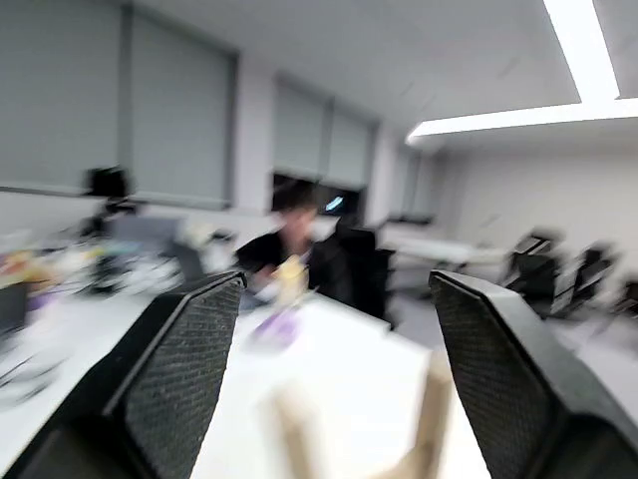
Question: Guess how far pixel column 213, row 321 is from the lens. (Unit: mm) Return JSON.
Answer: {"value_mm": 79}

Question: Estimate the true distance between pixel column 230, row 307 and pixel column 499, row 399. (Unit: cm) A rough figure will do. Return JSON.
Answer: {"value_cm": 7}

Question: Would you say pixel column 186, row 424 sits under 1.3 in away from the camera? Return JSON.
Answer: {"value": false}

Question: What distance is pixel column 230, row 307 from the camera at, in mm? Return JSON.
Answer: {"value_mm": 90}

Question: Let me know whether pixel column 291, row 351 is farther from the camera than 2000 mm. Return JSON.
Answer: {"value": false}

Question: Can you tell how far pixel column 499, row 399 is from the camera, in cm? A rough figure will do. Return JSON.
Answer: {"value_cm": 6}

